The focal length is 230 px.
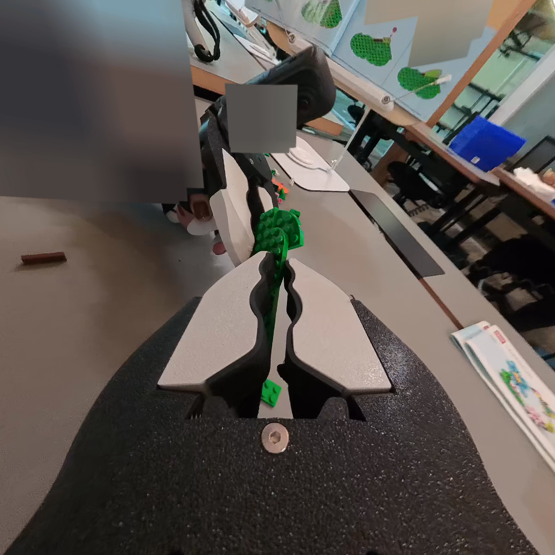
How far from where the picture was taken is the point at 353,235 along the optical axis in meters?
0.411

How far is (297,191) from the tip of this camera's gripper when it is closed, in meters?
0.322

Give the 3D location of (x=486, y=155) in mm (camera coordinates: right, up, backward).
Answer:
(1401, 820, -1564)

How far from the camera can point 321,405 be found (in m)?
0.070

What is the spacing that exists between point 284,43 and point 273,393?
55.4 centimetres

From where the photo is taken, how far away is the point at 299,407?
186 mm

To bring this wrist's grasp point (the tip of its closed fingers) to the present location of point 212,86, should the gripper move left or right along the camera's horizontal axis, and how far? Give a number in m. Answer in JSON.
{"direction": "left", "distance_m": 0.143}

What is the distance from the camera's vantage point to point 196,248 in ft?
0.831

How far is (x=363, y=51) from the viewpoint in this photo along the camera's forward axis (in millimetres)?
378

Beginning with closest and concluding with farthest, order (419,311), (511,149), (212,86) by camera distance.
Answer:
(419,311) → (212,86) → (511,149)

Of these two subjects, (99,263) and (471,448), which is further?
(99,263)

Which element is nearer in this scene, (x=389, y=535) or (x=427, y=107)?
(x=389, y=535)

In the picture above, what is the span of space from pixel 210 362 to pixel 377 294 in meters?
0.309

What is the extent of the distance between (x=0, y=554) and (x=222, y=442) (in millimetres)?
152

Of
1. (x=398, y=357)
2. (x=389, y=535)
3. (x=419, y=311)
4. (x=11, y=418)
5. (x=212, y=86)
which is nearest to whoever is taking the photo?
(x=389, y=535)

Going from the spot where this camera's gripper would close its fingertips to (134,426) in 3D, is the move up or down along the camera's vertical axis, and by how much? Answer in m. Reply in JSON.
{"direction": "down", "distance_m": 0.045}

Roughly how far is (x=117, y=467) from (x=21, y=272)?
208mm

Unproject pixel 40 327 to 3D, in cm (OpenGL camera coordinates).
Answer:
(-16.0, -3.4, -15.7)

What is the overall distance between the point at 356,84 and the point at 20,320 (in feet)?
1.678

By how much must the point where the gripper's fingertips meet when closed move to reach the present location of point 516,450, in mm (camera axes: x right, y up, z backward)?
(265, -202, -115)

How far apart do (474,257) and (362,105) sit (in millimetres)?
2362

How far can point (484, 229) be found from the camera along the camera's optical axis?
3.186 m

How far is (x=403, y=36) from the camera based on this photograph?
359 millimetres

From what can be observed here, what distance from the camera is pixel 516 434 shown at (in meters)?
0.273

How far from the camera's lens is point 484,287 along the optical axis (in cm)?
184.1

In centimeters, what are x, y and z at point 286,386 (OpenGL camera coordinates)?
(0.8, -9.3, -20.0)

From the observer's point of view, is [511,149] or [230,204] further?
[511,149]
